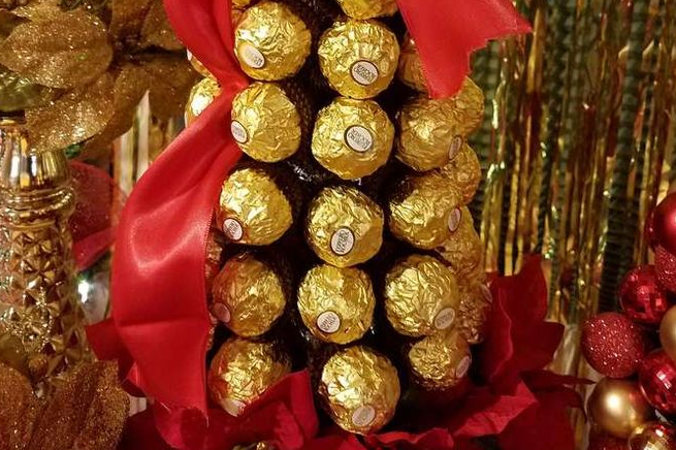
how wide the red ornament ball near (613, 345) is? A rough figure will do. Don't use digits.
Three centimetres
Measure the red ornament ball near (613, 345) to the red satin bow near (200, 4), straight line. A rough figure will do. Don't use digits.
Twenty centimetres
